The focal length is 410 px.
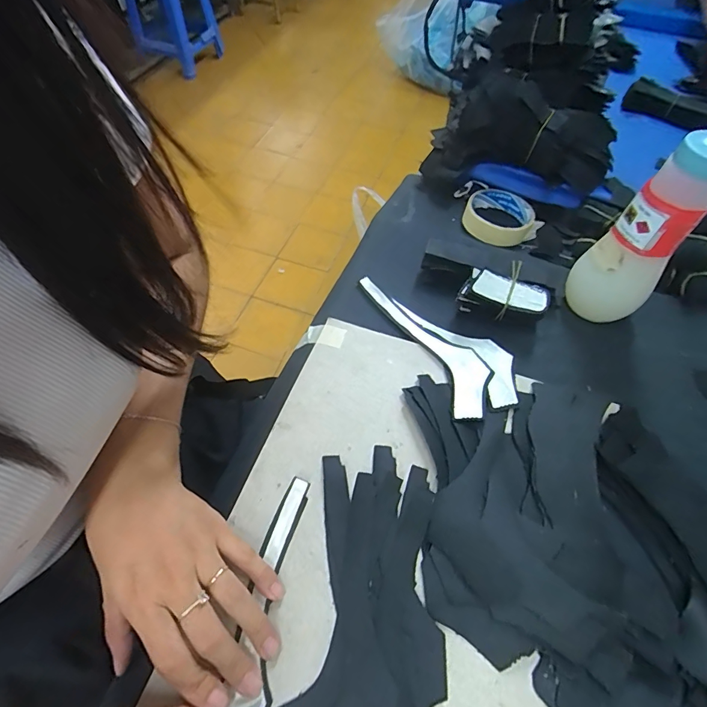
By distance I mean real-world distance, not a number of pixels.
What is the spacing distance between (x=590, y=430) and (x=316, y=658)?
273 millimetres

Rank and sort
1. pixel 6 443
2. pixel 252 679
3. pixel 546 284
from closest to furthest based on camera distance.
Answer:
pixel 6 443, pixel 252 679, pixel 546 284

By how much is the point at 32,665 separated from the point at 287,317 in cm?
108.0

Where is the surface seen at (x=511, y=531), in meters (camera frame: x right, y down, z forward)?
(0.117, 0.132, 0.306)

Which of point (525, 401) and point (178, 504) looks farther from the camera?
point (525, 401)

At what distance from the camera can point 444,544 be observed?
0.991 feet

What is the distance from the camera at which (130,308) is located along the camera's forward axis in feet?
0.78

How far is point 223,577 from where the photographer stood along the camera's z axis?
26.5cm

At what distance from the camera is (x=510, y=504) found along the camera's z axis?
1.049 ft

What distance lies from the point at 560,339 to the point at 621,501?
0.528 feet

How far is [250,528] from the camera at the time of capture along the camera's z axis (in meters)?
0.31

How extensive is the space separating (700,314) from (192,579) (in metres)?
0.54

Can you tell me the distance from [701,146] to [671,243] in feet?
0.24

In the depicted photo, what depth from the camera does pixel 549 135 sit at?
47.8 centimetres

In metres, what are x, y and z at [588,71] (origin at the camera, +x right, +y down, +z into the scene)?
(0.303, -0.364, 0.535)

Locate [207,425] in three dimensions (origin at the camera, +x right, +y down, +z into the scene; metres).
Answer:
(-0.150, 0.074, 0.424)

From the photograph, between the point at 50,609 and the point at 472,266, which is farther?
the point at 472,266

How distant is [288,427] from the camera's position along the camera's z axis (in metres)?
0.35

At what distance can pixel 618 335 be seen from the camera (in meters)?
0.42

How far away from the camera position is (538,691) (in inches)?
10.45

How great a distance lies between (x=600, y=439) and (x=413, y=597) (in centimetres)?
19.7

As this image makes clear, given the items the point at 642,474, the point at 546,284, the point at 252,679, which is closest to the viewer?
the point at 252,679
